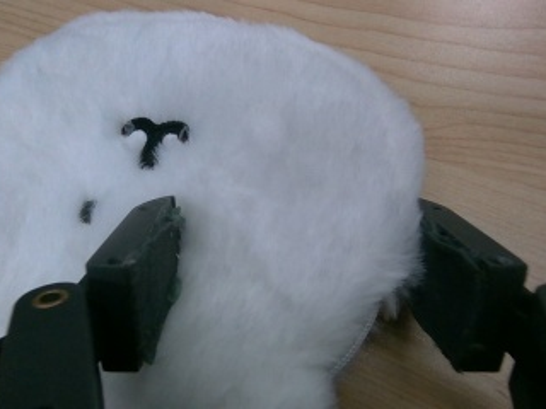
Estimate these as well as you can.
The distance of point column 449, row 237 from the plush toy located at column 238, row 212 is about 46 mm.
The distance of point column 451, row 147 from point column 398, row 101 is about 34 mm.
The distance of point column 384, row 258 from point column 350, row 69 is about 51 mm.
